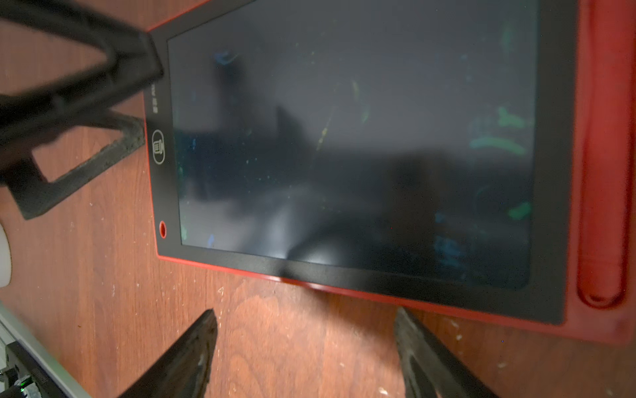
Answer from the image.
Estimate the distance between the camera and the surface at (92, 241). 0.195 m
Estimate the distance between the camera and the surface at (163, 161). 0.142 m
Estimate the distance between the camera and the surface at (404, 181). 0.086 m
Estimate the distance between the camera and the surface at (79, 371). 0.226 m
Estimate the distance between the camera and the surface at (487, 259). 0.077 m
